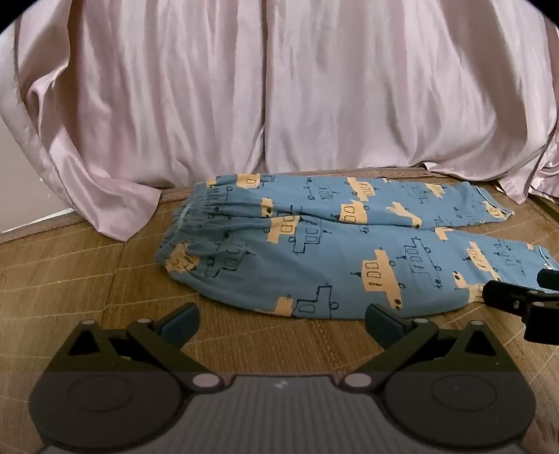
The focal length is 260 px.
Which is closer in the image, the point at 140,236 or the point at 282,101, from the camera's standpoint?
the point at 140,236

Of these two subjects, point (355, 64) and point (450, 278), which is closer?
point (450, 278)

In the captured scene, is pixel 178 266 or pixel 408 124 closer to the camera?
pixel 178 266

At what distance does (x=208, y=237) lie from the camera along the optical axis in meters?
0.33

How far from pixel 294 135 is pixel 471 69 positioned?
0.47 meters

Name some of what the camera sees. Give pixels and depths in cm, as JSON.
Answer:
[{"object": "woven bamboo mat", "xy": [87, 272], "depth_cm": 26.9}, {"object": "pale pink satin sheet", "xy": [245, 98], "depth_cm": 42.4}]

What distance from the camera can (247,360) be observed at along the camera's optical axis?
19.8 centimetres

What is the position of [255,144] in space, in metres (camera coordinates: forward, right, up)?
(0.475, -0.053, 0.188)

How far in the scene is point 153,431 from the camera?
0.04 metres

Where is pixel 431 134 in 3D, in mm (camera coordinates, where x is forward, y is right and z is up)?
(500, 355, 254)

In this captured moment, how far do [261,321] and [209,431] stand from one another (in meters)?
0.20

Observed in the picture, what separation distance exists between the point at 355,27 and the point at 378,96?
0.523ft

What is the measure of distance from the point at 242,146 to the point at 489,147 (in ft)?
1.97

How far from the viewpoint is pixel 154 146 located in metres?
0.39

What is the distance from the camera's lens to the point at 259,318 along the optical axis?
234 millimetres

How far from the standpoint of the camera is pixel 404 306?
23.6 centimetres

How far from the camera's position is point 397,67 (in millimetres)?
411

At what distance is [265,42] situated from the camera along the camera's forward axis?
1.192 feet
